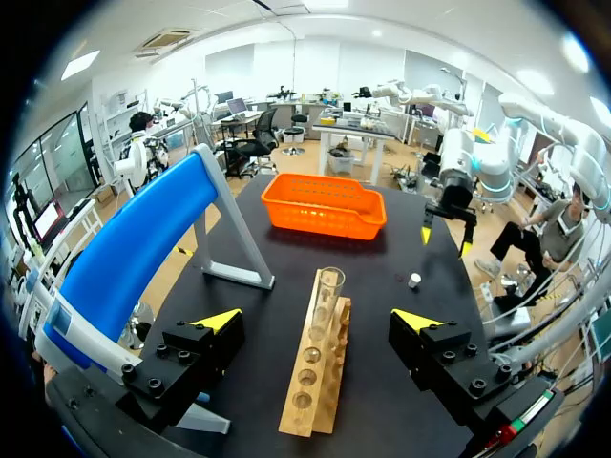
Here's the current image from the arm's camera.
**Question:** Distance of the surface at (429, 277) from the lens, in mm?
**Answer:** approximately 413 mm

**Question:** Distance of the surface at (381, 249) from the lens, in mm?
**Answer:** approximately 473 mm

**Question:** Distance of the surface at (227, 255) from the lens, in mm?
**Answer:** approximately 438 mm

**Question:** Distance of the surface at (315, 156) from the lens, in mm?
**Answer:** approximately 2911 mm

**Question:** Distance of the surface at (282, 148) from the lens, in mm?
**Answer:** approximately 3192 mm

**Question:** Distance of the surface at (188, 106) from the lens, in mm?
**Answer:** approximately 1770 mm

